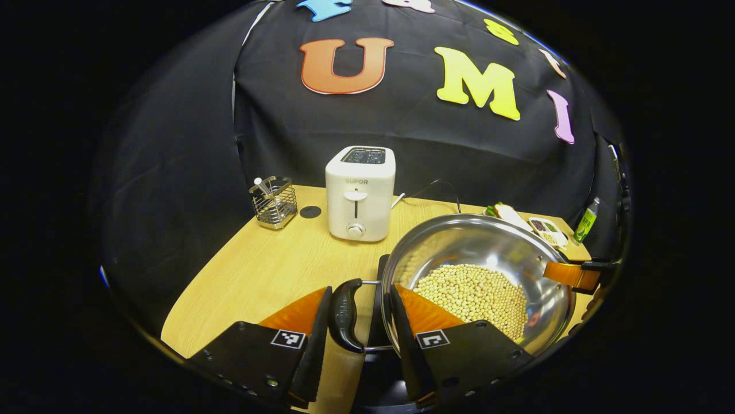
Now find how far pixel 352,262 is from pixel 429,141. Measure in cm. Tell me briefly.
The distance is about 48.2 cm.

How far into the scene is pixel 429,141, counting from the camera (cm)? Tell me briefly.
Depth: 53.3 cm.

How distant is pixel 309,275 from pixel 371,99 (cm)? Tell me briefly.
It comes to 55.5 cm.

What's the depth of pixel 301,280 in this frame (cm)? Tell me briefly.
It's roughly 24.4 cm from the lens.

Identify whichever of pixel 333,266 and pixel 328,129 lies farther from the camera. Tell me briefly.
Pixel 328,129, by depth.

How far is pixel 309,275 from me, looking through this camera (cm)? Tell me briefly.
I'd say 25.5 cm.

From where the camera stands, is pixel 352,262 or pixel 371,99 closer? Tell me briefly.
That would be pixel 352,262.

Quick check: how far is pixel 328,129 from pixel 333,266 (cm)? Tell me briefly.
About 46.8 cm.

